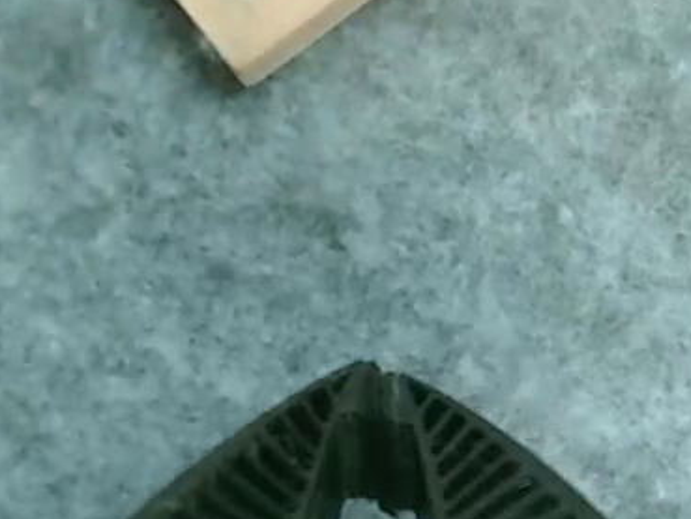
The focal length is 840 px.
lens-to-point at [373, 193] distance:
13.9 centimeters
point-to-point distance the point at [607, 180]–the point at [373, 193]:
3.9 centimeters
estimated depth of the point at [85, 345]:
13.9 centimeters
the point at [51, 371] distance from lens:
13.9 centimeters
